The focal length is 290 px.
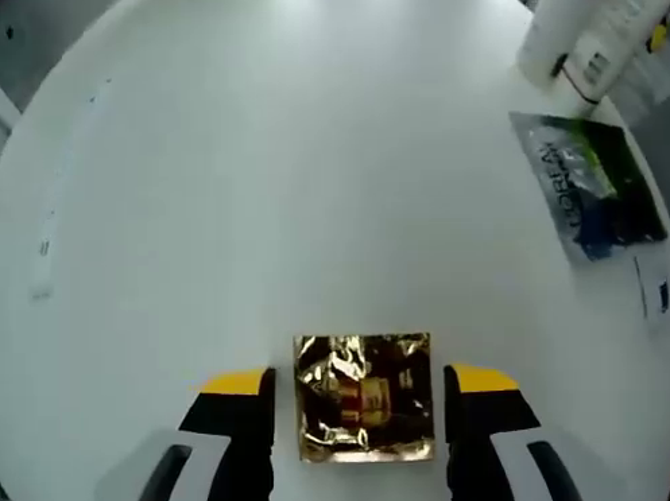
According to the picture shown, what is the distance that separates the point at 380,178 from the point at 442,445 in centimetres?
14.1

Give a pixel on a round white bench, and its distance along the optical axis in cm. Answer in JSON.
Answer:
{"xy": [281, 171], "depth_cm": 15.5}

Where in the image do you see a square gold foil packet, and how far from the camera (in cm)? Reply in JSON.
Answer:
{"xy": [366, 396], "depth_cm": 11.3}

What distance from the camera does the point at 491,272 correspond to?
0.13 metres

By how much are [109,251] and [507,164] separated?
0.870ft

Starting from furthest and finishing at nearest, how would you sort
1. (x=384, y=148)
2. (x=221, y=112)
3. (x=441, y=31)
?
(x=441, y=31), (x=221, y=112), (x=384, y=148)

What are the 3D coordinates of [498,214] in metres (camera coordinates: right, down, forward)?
(0.089, -0.020, 0.138)

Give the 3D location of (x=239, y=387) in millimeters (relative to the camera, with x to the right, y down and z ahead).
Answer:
(-35, 49, 91)

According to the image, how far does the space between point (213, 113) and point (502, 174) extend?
198 mm

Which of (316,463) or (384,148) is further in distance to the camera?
(384,148)

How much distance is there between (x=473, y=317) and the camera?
124mm

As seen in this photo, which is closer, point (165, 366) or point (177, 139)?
point (165, 366)

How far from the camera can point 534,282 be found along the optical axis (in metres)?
0.12

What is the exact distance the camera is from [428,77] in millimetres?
174

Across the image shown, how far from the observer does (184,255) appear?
5.69 inches

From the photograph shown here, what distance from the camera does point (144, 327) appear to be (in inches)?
5.25

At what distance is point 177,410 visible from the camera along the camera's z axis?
118mm

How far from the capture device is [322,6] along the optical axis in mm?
224

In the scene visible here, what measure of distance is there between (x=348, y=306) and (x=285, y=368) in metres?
0.04
